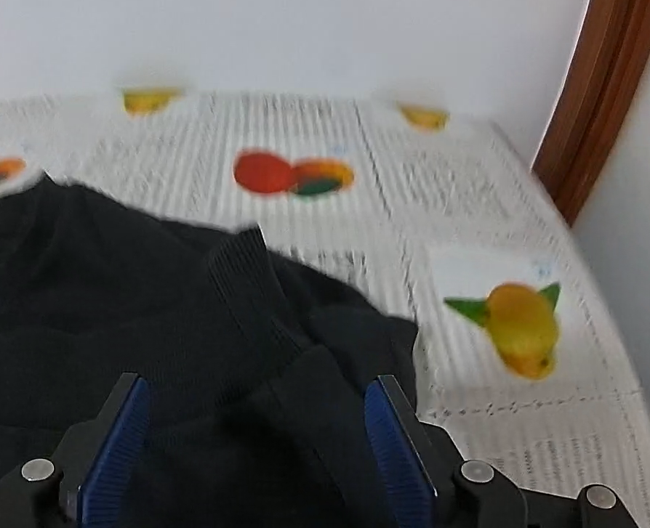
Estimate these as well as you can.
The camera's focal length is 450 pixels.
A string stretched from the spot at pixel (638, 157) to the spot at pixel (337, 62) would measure 31.4 cm.
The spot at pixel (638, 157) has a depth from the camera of 35.8 cm.
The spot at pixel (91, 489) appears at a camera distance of 6.4 cm.
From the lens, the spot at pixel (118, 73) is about 36.2 cm away.
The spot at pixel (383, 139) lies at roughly 35.8 cm from the camera.
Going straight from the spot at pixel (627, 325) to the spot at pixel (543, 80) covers 26.3 cm.
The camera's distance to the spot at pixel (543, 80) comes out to 40.5 cm.
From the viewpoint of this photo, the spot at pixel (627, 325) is 37.6 cm away.
